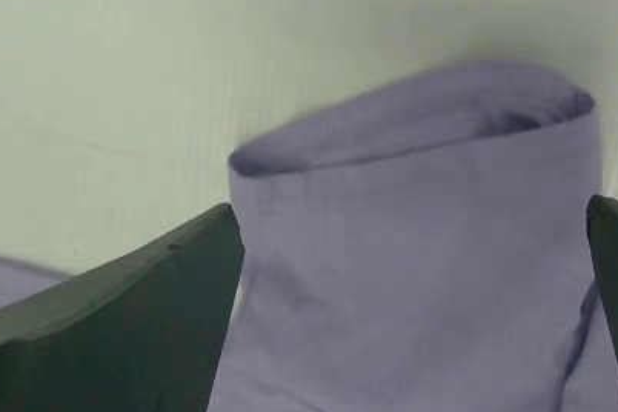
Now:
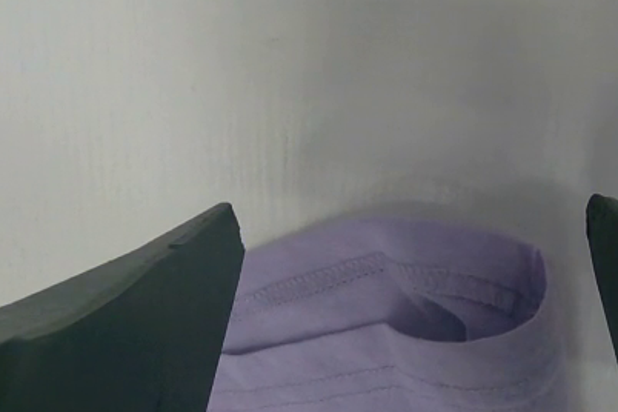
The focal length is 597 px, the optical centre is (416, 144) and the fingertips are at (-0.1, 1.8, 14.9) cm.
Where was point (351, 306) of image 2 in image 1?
[445, 128]
